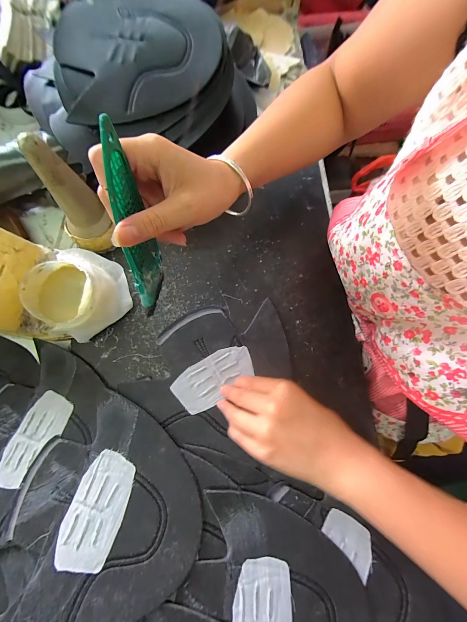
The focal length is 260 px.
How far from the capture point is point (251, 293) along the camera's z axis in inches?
13.20

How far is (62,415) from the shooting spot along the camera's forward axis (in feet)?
0.94

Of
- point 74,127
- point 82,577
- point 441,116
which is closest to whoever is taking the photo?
point 441,116

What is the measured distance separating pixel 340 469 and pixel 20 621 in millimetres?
290

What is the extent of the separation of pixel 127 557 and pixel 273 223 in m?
0.39

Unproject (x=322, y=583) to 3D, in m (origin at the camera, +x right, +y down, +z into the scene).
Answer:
(0.081, 0.248, 0.240)

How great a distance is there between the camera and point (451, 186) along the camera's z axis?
0.17 meters

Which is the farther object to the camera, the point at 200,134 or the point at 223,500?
the point at 200,134

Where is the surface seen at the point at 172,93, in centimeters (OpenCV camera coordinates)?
(-6.6, -23.4, 28.3)

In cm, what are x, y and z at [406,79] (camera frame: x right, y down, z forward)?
(14.9, -19.9, 22.7)

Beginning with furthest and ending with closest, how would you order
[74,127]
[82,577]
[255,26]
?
1. [255,26]
2. [74,127]
3. [82,577]

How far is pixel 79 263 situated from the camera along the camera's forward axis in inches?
11.21

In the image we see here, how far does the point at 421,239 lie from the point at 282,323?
6.54 inches

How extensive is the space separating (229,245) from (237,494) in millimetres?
284

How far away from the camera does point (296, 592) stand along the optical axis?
0.23 metres

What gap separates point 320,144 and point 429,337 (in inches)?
9.29

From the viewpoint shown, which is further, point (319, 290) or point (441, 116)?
point (319, 290)

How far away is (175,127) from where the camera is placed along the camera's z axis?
0.30 metres

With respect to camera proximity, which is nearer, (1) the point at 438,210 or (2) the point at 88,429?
(1) the point at 438,210

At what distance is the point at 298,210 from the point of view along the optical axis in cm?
37.4

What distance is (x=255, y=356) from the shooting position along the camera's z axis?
1.017ft

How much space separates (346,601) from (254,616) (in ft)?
0.27

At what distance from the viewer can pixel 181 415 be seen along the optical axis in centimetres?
28.8
